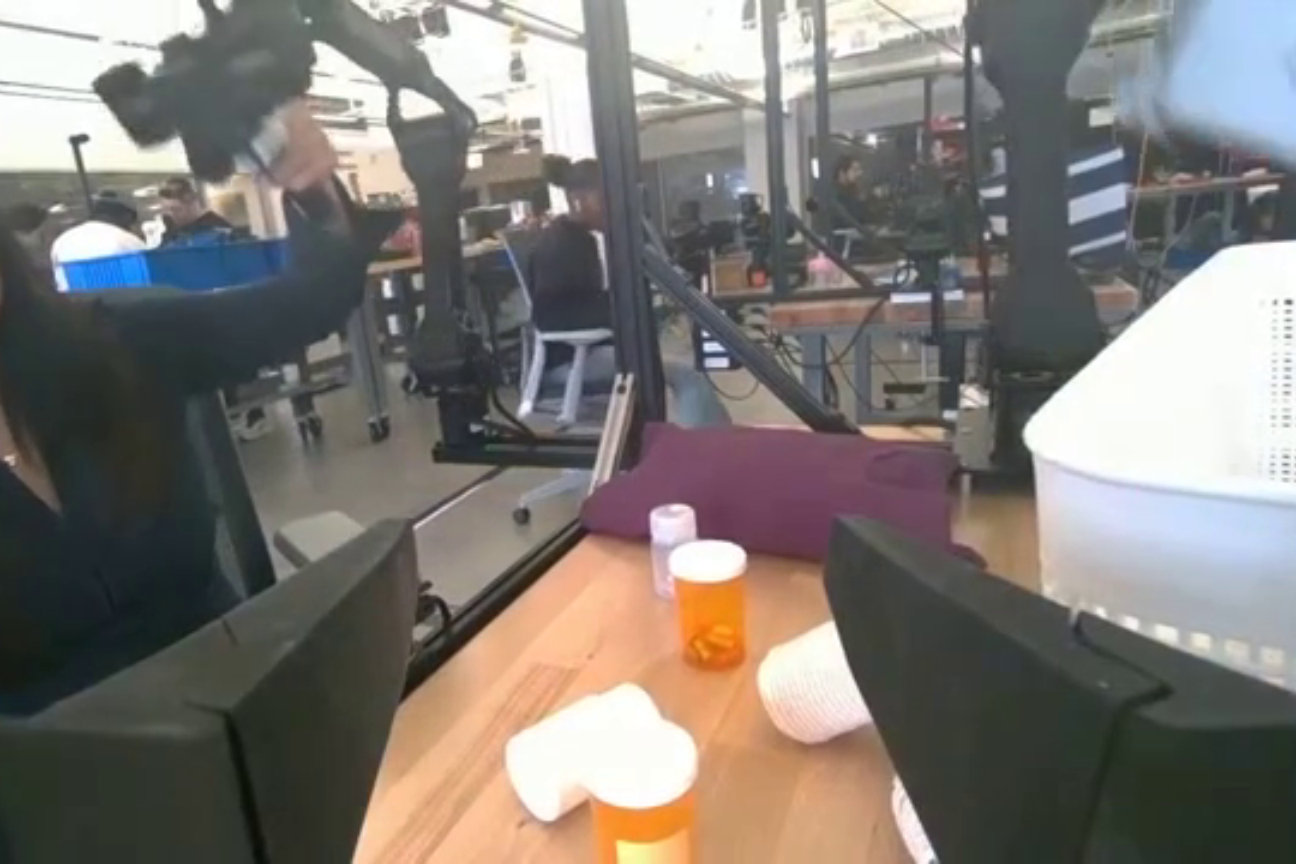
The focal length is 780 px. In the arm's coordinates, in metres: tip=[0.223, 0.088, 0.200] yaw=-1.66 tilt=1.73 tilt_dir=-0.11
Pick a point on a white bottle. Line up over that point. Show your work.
White bottle: pixel (673, 519)
Spot straight below the gripper: below the image
Gap right in the image ≈ 0.056 m
Gap up in the image ≈ 0.417 m
Image right, in the arm's axes = (cos(yaw), sin(yaw)) = (cos(-1.66), sin(-1.66)) = (-0.089, -0.996)
Image up, in the arm's axes = (-sin(yaw), cos(yaw)) = (0.996, -0.089)
Move = gap right × image right + gap up × image up = 0.056 × (-0.089, -0.996) + 0.417 × (0.996, -0.089) = (0.410, -0.093) m
Target = tip + move = (0.223, 0.088) + (0.410, -0.093) = (0.633, -0.005) m
Length of the move = √(0.410² + (-0.093)²) = 0.420 m
Lined up before moving (within 0.02 m)? 0.420 ≥ 0.02, so no
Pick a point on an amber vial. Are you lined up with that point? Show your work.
Amber vial: pixel (711, 560)
Spot straight below the gripper: below the image
Gap right in the image ≈ 0.067 m
Gap up in the image ≈ 0.333 m
Image right, in the arm's axes = (cos(yaw), sin(yaw)) = (cos(-1.66), sin(-1.66)) = (-0.089, -0.996)
Image up, in the arm's axes = (-sin(yaw), cos(yaw)) = (0.996, -0.089)
Move = gap right × image right + gap up × image up = 0.067 × (-0.089, -0.996) + 0.333 × (0.996, -0.089) = (0.326, -0.096) m
Target = tip + move = (0.223, 0.088) + (0.326, -0.096) = (0.549, -0.008) m
Length of the move = √(0.326² + (-0.096)²) = 0.340 m
Lined up (within 0.02 m)? 0.340 ≥ 0.02, so no
